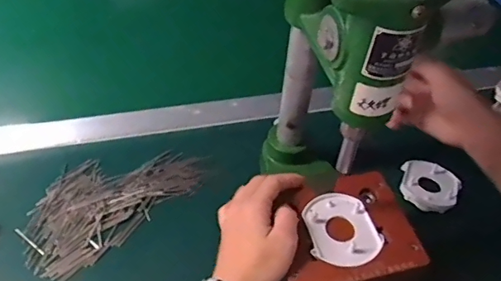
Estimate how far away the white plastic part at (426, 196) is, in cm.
53.7
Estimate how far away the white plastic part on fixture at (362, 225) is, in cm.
41.7
